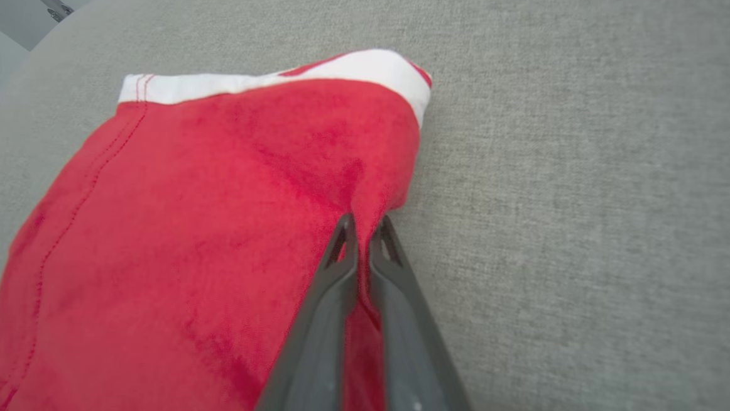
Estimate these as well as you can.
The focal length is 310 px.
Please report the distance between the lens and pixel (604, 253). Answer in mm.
Approx. 101mm
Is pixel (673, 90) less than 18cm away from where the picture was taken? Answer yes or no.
Yes
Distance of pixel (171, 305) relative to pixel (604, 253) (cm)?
Approx. 16cm
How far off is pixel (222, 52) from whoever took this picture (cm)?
Approx. 20cm
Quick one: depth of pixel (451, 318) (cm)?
Approx. 11cm
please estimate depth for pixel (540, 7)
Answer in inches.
Approx. 6in
